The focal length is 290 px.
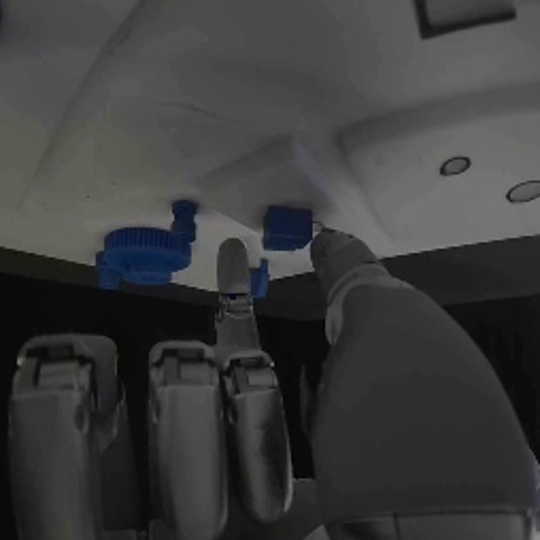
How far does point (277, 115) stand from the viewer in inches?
3.75

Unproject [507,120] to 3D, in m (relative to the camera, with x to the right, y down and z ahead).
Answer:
(0.077, -0.044, 0.072)

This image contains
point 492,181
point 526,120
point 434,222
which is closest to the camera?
point 526,120

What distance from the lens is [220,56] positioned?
7.3cm

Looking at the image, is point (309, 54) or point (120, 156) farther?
point (120, 156)

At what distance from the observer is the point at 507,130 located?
7.6cm

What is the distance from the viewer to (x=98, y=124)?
0.290 ft

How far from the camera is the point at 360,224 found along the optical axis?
0.166 metres

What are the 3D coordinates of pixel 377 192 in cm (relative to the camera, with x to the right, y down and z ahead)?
(4.8, -2.9, 12.3)

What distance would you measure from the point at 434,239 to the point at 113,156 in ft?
0.646

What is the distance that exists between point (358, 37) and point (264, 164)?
5.3 cm

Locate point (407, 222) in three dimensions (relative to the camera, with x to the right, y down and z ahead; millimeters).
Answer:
(77, -23, 151)

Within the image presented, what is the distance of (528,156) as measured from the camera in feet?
0.273

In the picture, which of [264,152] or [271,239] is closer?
[264,152]

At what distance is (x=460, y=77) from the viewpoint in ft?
0.234

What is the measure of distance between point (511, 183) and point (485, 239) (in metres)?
0.100

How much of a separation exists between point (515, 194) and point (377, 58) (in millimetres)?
99

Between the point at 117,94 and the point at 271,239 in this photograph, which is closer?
the point at 117,94

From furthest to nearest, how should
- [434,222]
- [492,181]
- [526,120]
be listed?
[434,222]
[492,181]
[526,120]

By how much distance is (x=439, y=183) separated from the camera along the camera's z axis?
0.113 m

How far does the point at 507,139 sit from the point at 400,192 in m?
0.051

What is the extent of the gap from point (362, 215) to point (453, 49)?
0.099 meters

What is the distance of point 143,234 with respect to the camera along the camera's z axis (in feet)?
0.551
